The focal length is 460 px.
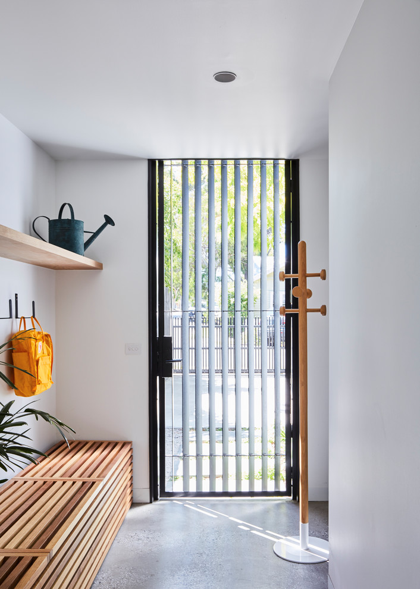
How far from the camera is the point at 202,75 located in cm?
212

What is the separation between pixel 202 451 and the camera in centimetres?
341

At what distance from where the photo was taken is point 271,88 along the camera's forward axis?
7.45 ft

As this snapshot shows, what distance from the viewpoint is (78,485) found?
242cm

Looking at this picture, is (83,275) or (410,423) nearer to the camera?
(410,423)

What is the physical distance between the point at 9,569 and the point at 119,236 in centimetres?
224

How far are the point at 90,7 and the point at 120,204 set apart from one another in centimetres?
179

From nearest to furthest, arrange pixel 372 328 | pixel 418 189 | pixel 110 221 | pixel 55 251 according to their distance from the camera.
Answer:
pixel 418 189 < pixel 372 328 < pixel 55 251 < pixel 110 221

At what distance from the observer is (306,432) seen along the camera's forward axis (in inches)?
104

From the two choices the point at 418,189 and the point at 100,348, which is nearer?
the point at 418,189

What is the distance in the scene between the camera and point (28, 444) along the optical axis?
2820 mm

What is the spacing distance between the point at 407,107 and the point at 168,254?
2394 mm

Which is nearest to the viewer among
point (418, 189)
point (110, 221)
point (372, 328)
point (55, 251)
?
point (418, 189)

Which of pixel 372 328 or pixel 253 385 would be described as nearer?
pixel 372 328

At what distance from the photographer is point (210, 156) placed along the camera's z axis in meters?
3.35

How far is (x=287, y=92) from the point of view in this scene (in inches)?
91.5

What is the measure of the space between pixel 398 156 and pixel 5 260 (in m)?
2.14

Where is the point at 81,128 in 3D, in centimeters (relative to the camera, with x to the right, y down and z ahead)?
(-77, -100, 277)

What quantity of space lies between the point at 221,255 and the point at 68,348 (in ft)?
4.34

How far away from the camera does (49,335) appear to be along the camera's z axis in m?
2.95

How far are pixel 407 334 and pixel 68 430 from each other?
2728mm

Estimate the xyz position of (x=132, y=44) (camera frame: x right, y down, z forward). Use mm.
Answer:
(-317, -1022, 1884)

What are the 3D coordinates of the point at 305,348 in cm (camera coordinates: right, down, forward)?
(55, 31, 265)
